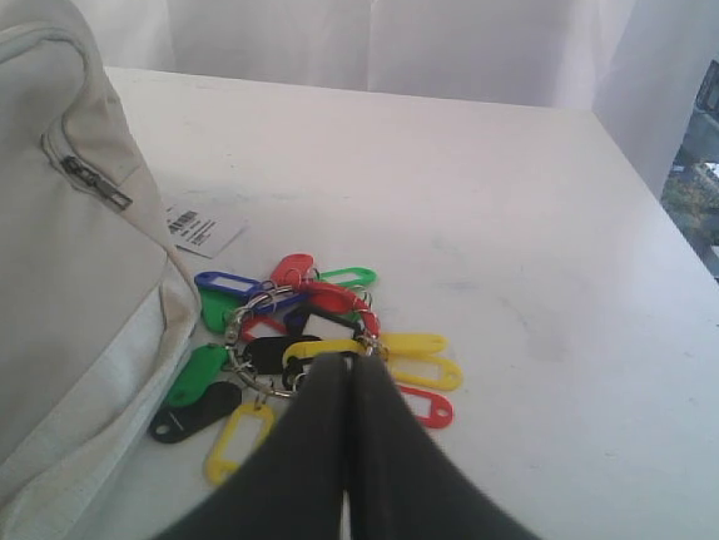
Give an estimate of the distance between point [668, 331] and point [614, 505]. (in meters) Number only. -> 0.149
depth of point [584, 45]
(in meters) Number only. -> 0.714
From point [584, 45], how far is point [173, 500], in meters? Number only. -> 0.660
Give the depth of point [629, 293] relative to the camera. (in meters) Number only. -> 0.434
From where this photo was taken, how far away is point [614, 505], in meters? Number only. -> 0.300
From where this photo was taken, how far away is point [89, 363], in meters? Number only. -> 0.288
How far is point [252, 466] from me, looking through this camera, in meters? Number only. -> 0.079
